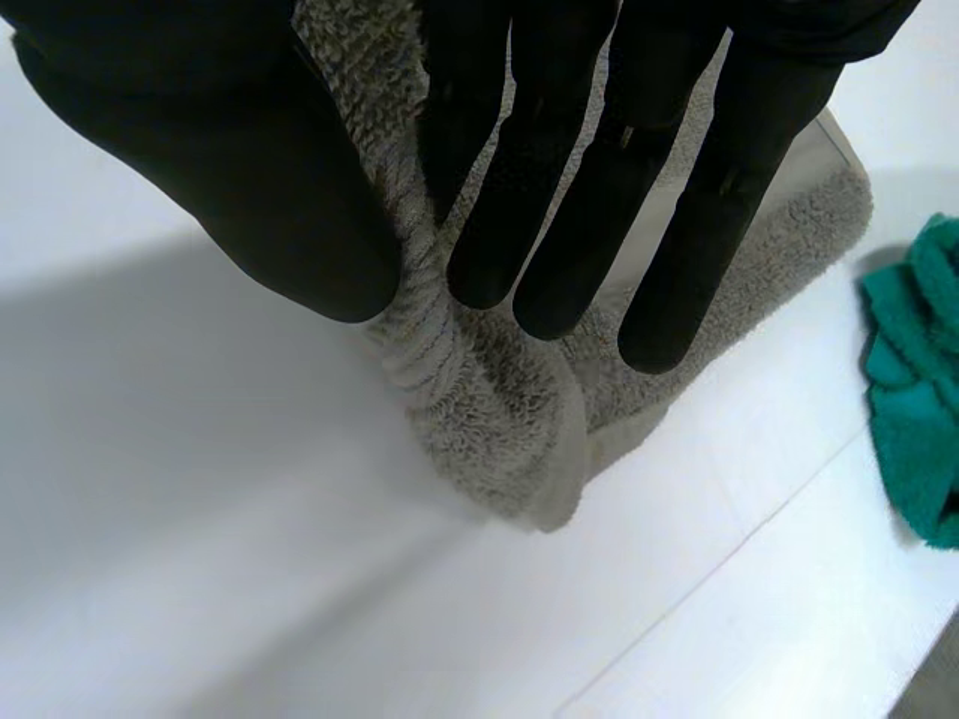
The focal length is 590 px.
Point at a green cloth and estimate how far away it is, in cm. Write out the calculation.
Location: (914, 295)
Endpoints: (911, 250), (911, 525)
Apparent size = 525 - 250 = 275 px
Real size ≈ 14.7 cm
Depth = focal length * real size / apparent size = 590 * 14.7 / 275 = 31.5 cm
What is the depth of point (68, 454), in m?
0.155
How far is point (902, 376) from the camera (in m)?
0.315
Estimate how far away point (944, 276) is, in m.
0.298
